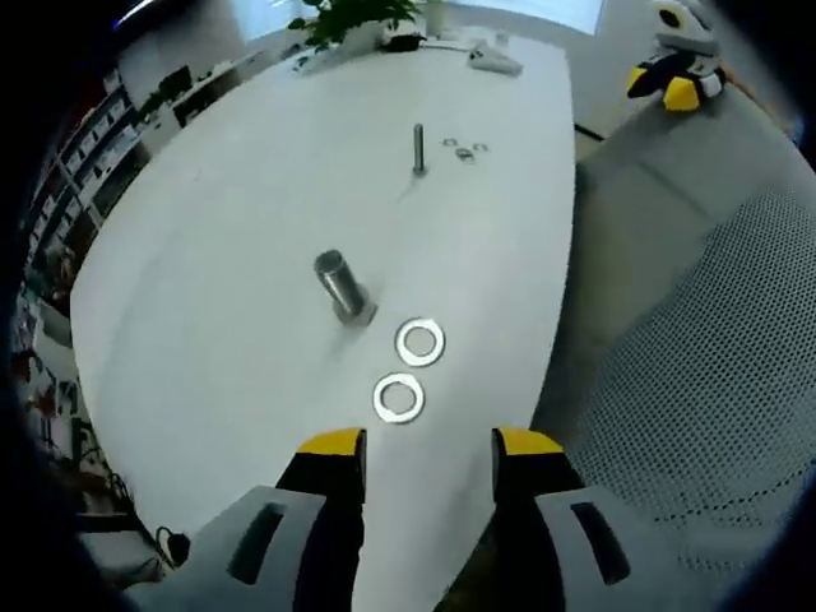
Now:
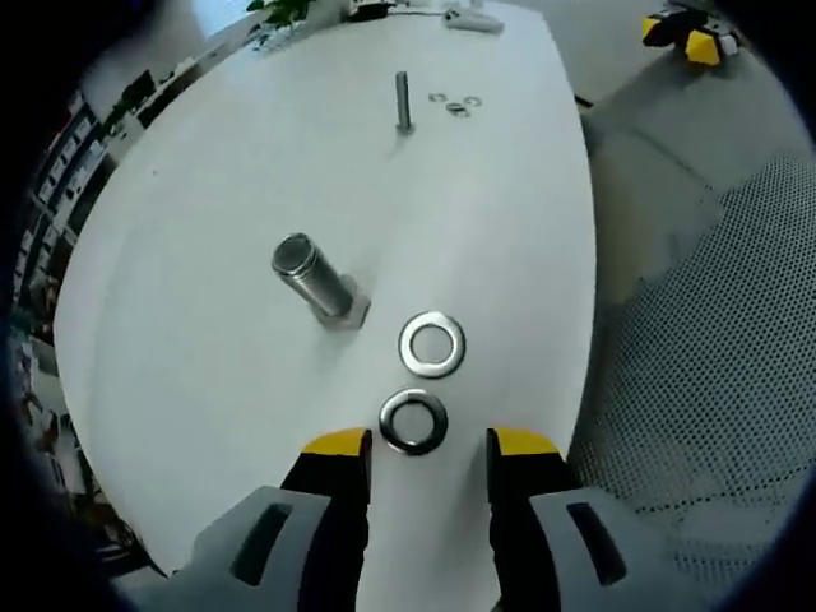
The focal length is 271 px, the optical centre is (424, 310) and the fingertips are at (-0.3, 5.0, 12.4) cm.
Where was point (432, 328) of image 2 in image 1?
[422, 329]
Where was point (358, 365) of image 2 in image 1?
[363, 354]
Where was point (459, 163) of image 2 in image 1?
[460, 204]
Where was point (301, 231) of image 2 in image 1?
[334, 248]
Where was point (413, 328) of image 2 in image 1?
[407, 328]
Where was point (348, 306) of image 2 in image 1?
[360, 307]
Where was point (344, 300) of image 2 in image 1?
[358, 302]
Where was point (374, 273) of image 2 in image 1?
[382, 285]
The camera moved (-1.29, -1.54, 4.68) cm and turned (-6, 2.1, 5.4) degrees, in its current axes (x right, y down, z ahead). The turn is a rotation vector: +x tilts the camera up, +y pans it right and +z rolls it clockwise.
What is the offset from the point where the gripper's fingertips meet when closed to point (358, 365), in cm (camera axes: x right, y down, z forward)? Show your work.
Match in image 1: (363, 354)
Lens distortion: small
Without the rotation = (363, 354) rotated by (6, -2.1, -5.4) degrees = (356, 332)
Shift in y = 332 - 365 = -33 px
Pixels from centre = 332 - 310 = 22 px
Depth = (focal length × move down - pixels from centre × move ahead) / shift = (271 × (-1.54) - 22 × 4.68) / (-33) = (-417.34 - 102.96) / (-33) = -520.3 / (-33) = 15.8 cm
Right of the camera ≈ -4.0 cm
Down from the camera ≈ 3.3 cm
From the fingertips = (right, down, depth) - fingertips = (-4.0, 3.3, 15.8) - (-0.3, 5.0, 12.4) = (-3.7, -1.7, 3.4) cm
Is that point where the fingertips would close? no
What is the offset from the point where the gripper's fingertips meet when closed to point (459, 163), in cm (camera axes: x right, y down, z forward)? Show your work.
Match in image 1: (460, 204)
Lens distortion: too large to triangulate
Estimated depth ≈ 19.2 cm
Right of the camera ≈ 2.8 cm
Down from the camera ≈ -11.7 cm
From the fingertips = (right, down, depth) - fingertips = (2.8, -11.7, 19.2) - (-0.3, 5.0, 12.4) = (3.1, -16.7, 6.8) cm
Is that point where the fingertips would close? no
